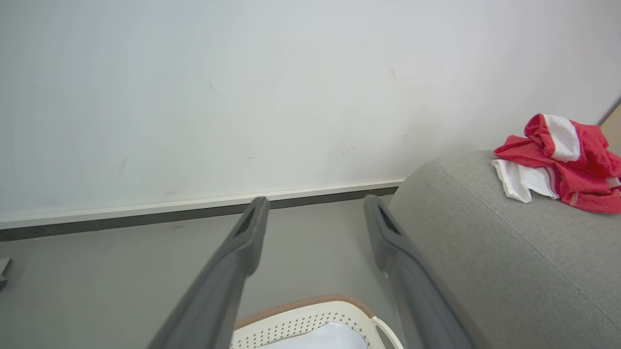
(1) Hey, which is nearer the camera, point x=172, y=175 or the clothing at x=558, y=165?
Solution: the clothing at x=558, y=165
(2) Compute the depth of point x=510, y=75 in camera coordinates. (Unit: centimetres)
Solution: approx. 71.5cm
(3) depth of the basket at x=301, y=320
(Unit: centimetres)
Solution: approx. 42.6cm
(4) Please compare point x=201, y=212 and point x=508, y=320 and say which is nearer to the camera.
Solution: point x=508, y=320
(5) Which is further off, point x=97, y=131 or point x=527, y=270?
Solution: point x=97, y=131
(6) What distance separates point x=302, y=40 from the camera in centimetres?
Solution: approx. 47.8cm
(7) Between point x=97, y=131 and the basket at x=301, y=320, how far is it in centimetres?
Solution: approx. 54.1cm
